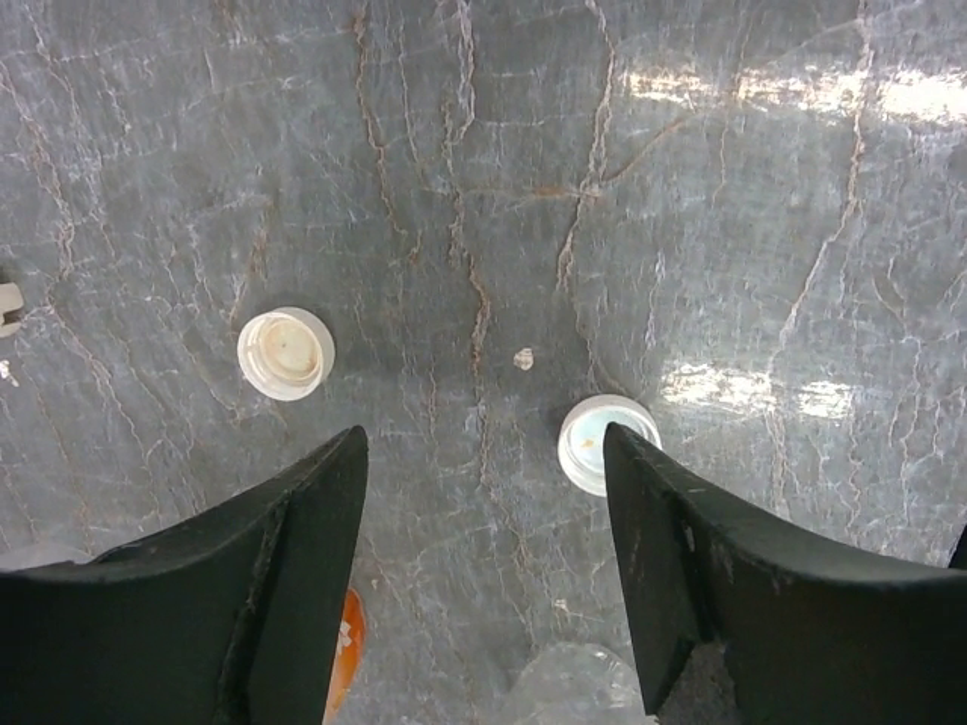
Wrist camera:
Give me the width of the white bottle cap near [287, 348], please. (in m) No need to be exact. Approximately 0.03 m.
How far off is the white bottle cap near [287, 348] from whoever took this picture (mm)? Approximately 202 mm.
